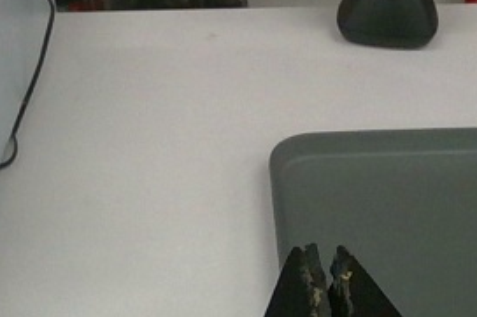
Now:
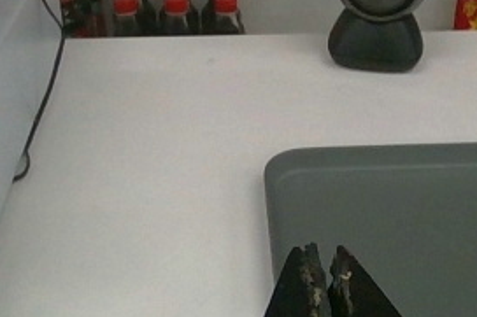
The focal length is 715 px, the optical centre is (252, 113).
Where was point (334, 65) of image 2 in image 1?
[343, 41]
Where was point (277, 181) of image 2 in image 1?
[284, 168]
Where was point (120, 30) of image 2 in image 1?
[117, 3]
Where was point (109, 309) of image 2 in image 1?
[101, 312]
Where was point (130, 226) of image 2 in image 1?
[125, 219]
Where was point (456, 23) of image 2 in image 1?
out of view
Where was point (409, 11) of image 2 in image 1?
out of view
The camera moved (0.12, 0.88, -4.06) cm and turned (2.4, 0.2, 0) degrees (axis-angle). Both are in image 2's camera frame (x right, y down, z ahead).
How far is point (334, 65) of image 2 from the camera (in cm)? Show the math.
In image 1: (343, 41)
Lens distortion: small
With the camera's turn undone = (343, 41) rotated by (-2.4, -0.2, 0) degrees = (340, 71)
Disparity in x = 340 - 334 = 6 px, too small to triangulate
Depth by eye ≈ 71.5 cm
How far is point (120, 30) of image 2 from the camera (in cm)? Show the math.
In image 1: (117, 3)
Lens distortion: small
With the camera's turn undone = (117, 3) rotated by (-2.4, -0.2, 0) degrees = (115, 33)
Disparity in x = 115 - 120 = -5 px, too small to triangulate
Depth by eye ≈ 95.1 cm
